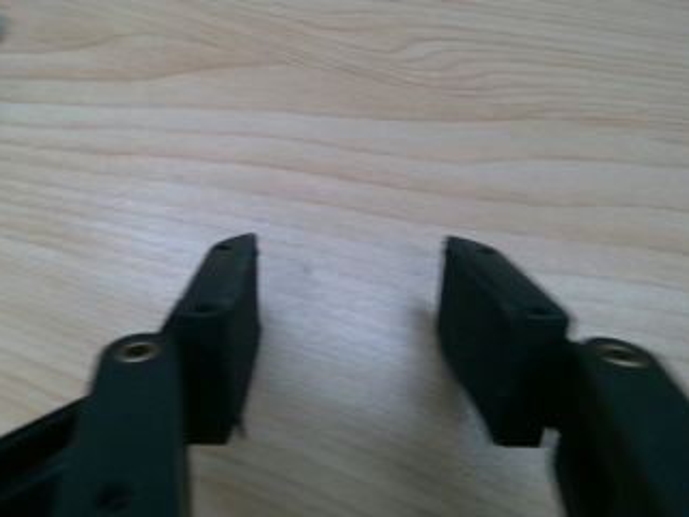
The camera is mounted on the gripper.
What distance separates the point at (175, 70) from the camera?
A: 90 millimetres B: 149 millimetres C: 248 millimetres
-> B: 149 millimetres
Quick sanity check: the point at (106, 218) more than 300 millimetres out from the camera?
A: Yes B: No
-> B: No
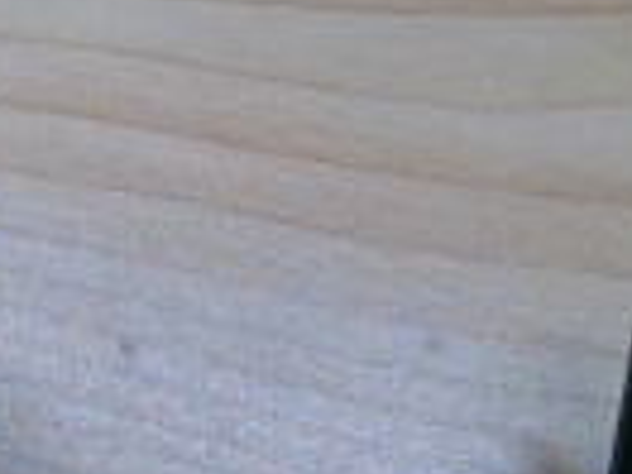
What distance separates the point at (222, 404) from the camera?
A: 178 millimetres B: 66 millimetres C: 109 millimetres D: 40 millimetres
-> C: 109 millimetres
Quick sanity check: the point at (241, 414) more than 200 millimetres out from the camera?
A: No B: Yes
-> A: No
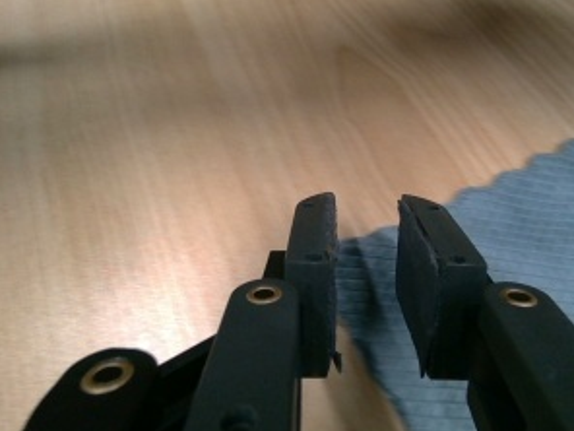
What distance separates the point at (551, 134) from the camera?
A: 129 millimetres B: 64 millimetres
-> A: 129 millimetres
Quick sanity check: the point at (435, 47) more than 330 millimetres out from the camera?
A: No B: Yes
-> A: No
